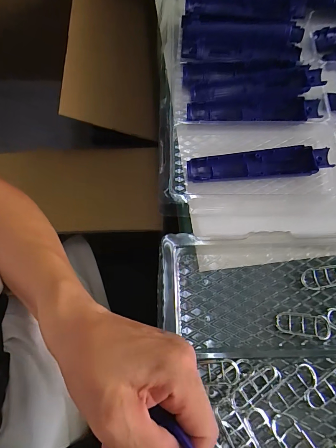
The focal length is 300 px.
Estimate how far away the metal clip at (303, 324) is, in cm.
29.6
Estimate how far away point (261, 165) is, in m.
0.348
